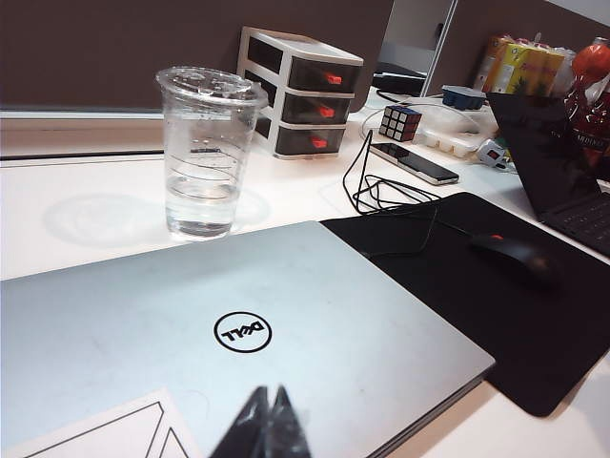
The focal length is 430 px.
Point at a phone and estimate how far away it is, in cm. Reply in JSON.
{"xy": [416, 161], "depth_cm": 77.2}
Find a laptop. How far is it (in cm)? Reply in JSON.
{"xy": [190, 315], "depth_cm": 30.1}
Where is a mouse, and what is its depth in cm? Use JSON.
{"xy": [515, 254], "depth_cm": 48.6}
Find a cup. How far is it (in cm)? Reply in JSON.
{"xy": [207, 152], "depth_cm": 36.8}
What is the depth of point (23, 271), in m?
0.33
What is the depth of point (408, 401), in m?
0.28
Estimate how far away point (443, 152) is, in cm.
89.2
